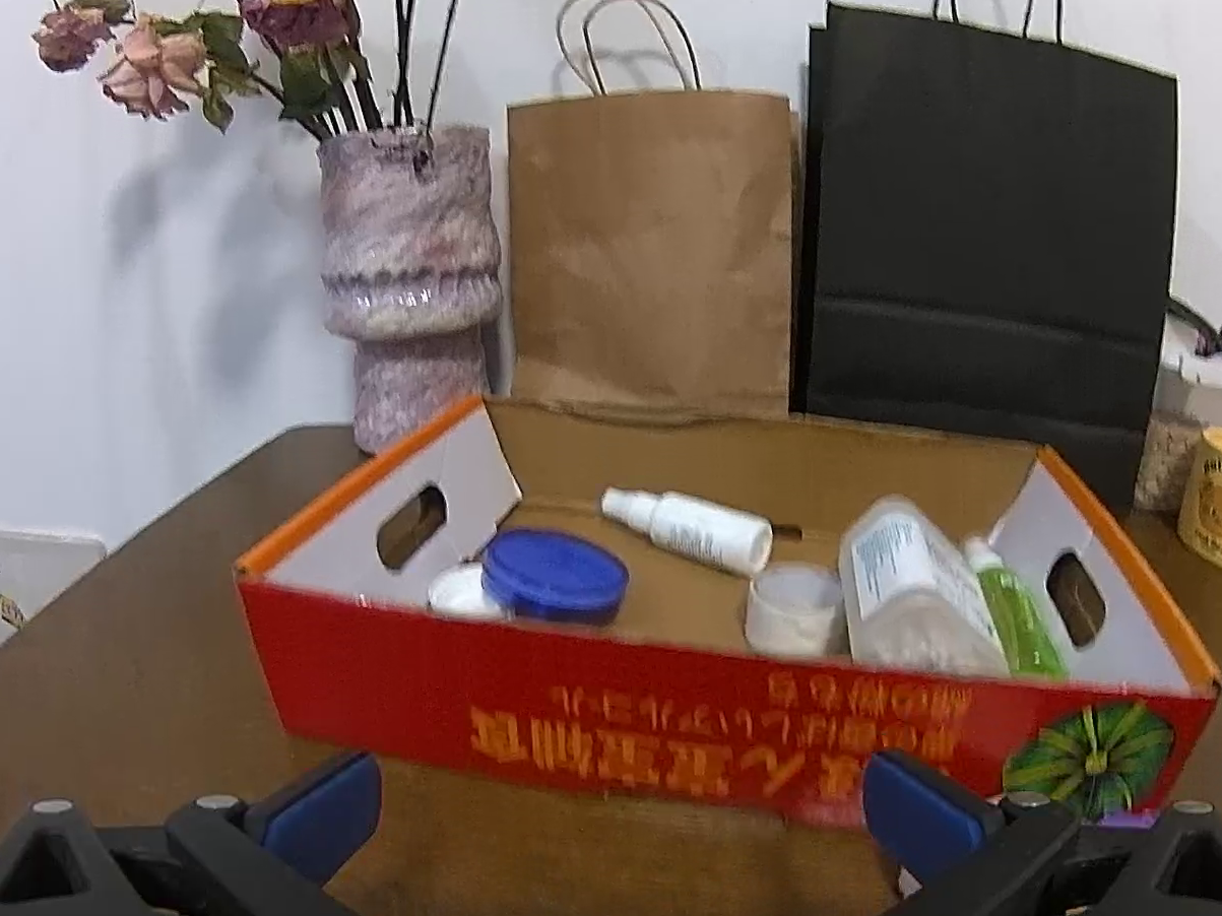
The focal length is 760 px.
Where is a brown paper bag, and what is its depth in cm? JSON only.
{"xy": [647, 204], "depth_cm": 47.7}
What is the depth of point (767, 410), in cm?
51.5
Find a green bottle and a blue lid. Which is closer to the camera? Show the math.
Green bottle: at (1031, 653), depth ≈ 26.9 cm
Blue lid: at (545, 575), depth ≈ 33.1 cm
Depths: 26.9 < 33.1
Closer: green bottle
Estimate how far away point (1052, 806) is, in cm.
9.1
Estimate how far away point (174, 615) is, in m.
0.346
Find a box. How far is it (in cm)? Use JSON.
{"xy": [664, 704], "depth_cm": 21.7}
